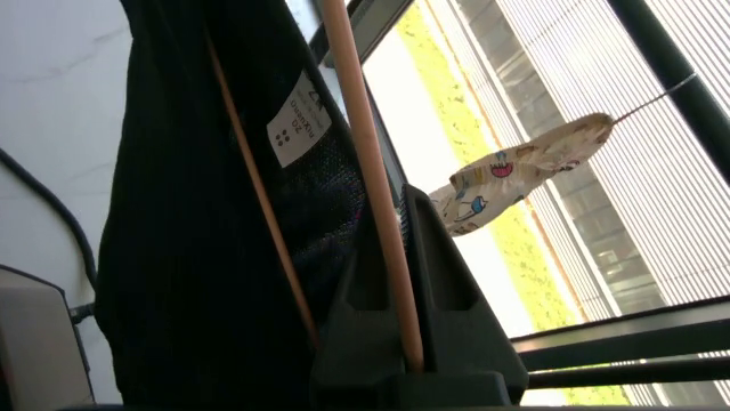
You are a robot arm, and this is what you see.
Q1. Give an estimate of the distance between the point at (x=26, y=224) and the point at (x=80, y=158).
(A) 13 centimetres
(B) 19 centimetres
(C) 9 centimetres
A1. (B)

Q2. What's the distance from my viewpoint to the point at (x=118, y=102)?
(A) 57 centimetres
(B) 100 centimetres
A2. (B)

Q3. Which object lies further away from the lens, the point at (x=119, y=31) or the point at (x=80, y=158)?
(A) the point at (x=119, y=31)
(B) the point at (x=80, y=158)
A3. (A)

